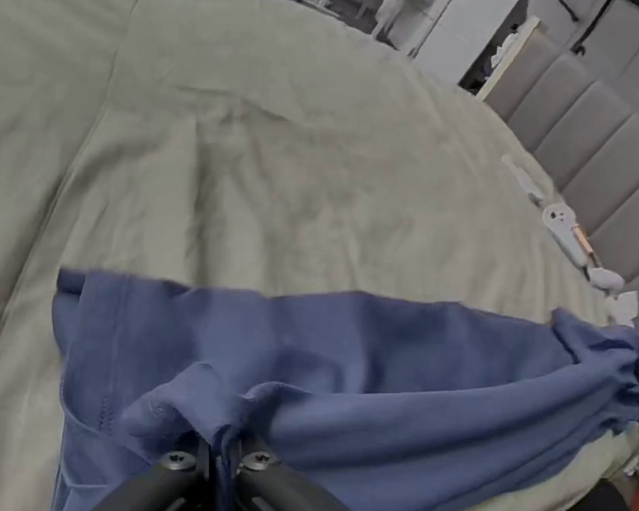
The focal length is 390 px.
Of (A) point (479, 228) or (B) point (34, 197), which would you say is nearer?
(B) point (34, 197)

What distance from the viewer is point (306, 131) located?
0.370 meters

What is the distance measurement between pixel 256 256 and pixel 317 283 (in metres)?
0.042

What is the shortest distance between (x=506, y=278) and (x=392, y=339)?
262mm

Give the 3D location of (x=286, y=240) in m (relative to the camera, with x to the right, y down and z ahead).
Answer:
(-0.021, -0.009, 0.251)

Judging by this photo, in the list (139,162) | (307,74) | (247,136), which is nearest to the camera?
(139,162)

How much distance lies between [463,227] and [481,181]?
0.210 metres

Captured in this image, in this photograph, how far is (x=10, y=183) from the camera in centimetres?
16.0

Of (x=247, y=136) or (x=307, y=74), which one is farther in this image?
(x=307, y=74)

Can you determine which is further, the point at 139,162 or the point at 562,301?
the point at 562,301

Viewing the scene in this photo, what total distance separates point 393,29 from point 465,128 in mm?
3890

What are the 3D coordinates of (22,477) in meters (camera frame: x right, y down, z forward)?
(-0.102, 0.083, 0.096)

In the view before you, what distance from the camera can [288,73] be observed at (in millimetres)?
457

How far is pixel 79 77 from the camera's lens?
0.812 feet

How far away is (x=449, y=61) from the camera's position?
2872 mm

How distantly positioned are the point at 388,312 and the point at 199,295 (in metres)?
0.116

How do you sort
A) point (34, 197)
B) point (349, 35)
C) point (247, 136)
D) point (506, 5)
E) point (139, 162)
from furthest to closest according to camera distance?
1. point (506, 5)
2. point (349, 35)
3. point (247, 136)
4. point (139, 162)
5. point (34, 197)

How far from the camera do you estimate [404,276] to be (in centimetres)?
30.3

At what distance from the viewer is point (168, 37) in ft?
1.215

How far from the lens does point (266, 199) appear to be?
267mm

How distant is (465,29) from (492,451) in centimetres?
335.0

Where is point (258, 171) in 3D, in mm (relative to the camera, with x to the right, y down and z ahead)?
(-44, -63, 283)

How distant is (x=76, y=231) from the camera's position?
0.548 ft
